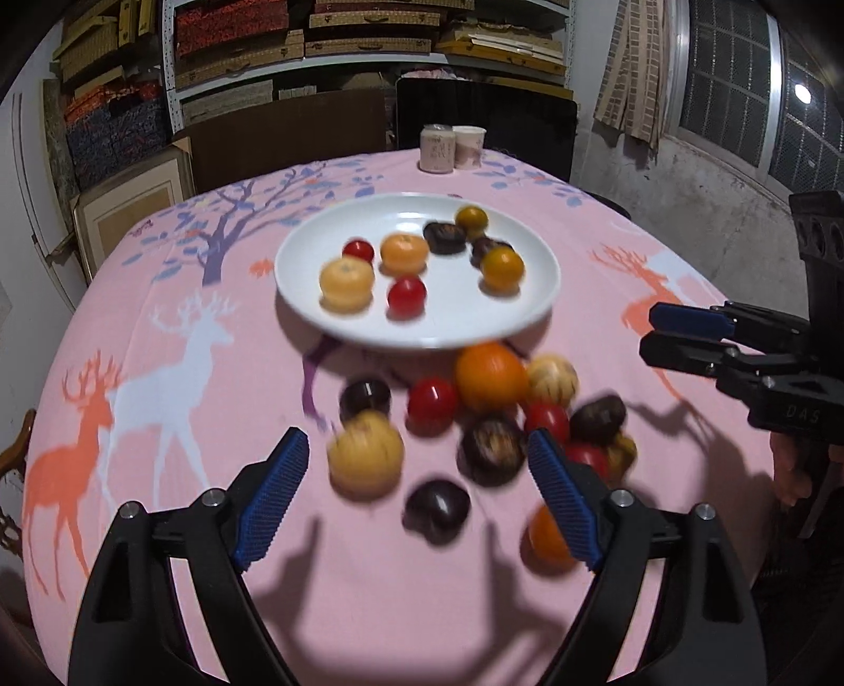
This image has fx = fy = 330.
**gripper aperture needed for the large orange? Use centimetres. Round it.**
4

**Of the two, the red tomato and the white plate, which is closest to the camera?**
red tomato

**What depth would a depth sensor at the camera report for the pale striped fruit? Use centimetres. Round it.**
15

